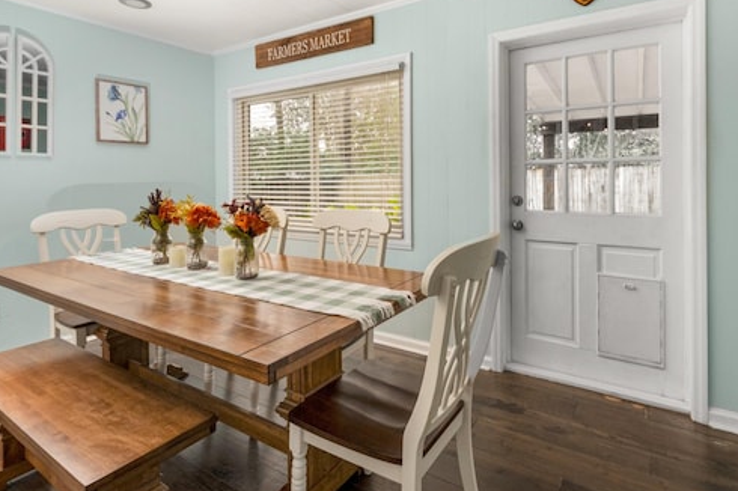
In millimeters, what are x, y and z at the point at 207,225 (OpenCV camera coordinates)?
(-696, -87, 2025)

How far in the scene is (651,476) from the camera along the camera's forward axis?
5.83 feet

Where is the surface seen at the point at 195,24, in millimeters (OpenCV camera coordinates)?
(-1272, -1614, 3461)

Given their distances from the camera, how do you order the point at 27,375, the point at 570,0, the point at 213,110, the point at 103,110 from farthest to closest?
the point at 213,110
the point at 103,110
the point at 570,0
the point at 27,375

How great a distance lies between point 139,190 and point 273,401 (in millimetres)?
2156

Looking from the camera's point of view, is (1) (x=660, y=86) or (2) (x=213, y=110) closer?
(1) (x=660, y=86)

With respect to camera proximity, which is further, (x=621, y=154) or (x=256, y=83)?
(x=256, y=83)

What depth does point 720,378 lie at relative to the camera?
2125 mm

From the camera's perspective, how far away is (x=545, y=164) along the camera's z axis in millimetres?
2656

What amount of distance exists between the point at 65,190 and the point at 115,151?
0.46 metres

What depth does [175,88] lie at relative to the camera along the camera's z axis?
3891 mm

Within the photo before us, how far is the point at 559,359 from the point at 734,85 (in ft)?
5.21

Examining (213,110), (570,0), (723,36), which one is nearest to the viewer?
(723,36)

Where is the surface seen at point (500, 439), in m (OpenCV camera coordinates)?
(0.59, 0.87, 2.07)

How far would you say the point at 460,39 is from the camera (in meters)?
2.80

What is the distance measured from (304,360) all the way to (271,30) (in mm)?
3190

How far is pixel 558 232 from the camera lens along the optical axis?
8.59 ft

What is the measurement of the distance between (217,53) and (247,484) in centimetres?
360

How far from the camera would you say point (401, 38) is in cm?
305

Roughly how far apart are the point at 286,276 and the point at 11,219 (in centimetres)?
219

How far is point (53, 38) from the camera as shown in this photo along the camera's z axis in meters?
3.14

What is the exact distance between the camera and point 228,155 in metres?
4.17

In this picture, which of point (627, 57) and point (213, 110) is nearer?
point (627, 57)
